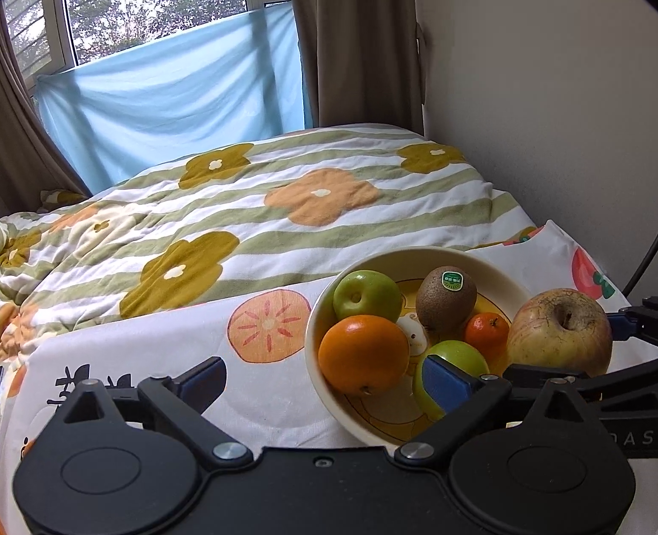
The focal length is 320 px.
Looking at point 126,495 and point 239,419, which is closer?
point 126,495

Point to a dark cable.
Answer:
(648, 256)

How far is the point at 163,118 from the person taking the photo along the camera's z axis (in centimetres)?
121.1

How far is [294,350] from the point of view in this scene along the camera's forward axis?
0.261 metres

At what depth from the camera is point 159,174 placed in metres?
1.038

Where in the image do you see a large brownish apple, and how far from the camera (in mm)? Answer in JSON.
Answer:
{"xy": [559, 332], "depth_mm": 135}

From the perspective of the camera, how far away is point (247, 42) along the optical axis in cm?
112.0

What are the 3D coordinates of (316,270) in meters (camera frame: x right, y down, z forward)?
(-0.024, 0.006, 0.602)

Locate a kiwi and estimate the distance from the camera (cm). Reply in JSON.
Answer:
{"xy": [446, 294], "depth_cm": 23.9}

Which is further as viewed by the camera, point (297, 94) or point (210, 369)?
point (297, 94)

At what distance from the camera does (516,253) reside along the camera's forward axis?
32.8 centimetres

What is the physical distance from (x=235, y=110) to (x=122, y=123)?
55.6cm

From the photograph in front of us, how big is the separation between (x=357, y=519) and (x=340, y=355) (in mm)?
152

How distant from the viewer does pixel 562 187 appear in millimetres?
694

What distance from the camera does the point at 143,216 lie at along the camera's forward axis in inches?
33.94

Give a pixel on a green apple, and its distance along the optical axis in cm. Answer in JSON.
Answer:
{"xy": [365, 294], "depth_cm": 23.2}

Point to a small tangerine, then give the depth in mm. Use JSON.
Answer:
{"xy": [486, 330], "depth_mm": 218}

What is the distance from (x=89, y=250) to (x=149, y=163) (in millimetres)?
727

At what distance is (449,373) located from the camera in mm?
110

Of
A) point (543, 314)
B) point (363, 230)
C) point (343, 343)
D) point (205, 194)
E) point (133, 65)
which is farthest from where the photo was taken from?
point (133, 65)

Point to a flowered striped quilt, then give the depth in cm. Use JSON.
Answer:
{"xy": [286, 213], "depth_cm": 75.2}

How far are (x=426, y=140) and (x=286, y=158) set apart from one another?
1.695ft

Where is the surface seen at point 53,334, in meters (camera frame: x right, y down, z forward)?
(-0.669, 0.149, 0.540)
